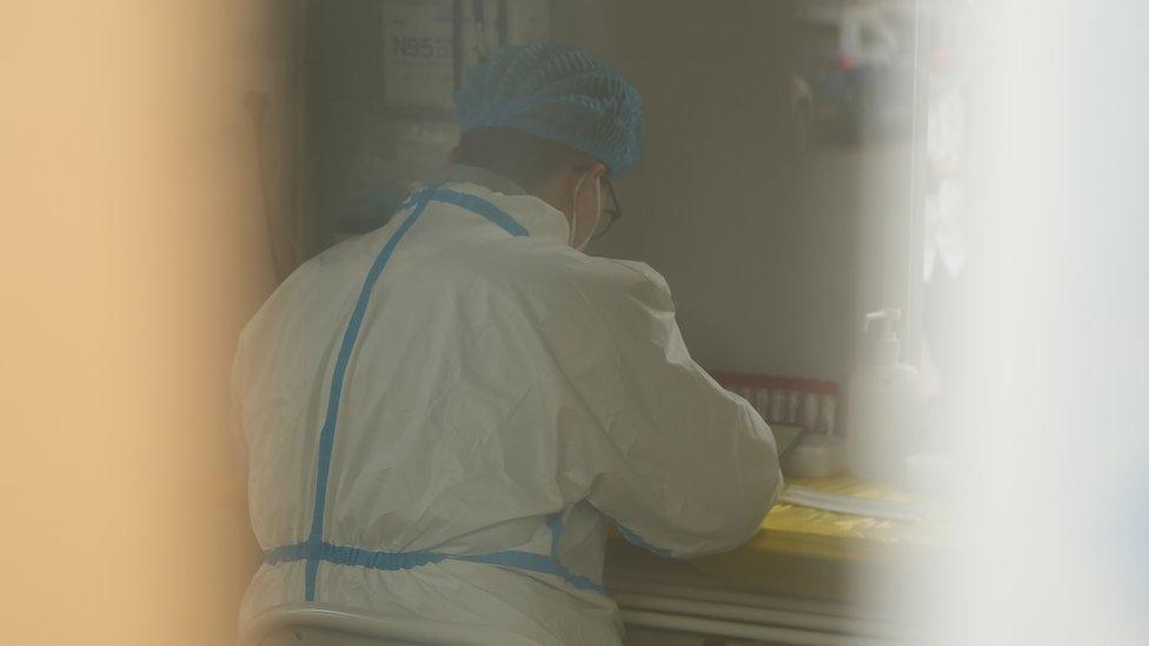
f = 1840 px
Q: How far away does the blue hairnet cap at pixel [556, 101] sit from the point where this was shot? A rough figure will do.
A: approx. 7 ft
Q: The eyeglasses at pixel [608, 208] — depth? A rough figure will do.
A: approx. 8 ft
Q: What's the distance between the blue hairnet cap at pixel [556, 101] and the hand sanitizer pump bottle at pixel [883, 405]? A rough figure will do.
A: approx. 2 ft
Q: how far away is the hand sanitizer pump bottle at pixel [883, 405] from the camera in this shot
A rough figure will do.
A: approx. 8 ft
